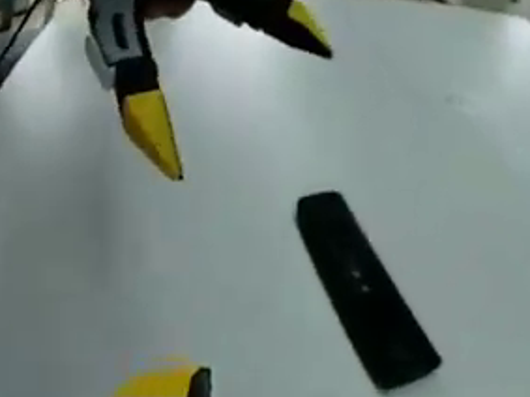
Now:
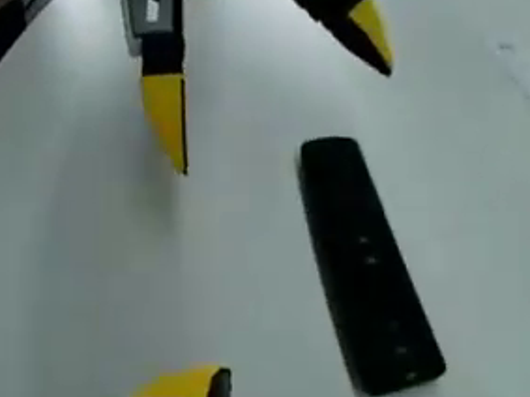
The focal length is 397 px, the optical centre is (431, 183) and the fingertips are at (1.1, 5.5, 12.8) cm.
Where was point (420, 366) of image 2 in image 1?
[417, 360]
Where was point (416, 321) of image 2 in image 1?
[411, 328]
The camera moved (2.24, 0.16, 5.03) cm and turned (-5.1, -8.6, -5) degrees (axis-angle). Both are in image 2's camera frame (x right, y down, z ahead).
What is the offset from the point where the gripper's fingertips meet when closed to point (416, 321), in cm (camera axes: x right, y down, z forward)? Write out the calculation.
In image 1: (411, 328)
Lens distortion: small
Corrected for the turn = (411, 328) rotated by (5.1, 8.6, 5) degrees = (460, 290)
Disparity in x = 460 - 416 = 44 px
Pixels from centre = 460 - 431 = 29 px
Depth = (focal length * move right - pixels from centre * move ahead) / disparity = (397 * 2.24 - 29 * 5.03) / 44 = (889.28 - 145.87) / 44 = 743.41 / 44 = 16.9 cm
Right of the camera: about -0.6 cm
Down from the camera: about 6.1 cm
From the fingertips = (right, down, depth) - fingertips = (-0.6, 6.1, 16.9) - (1.1, 5.5, 12.8) = (-1.7, 0.6, 4.1) cm
Would closing now pinch that exact spot? no
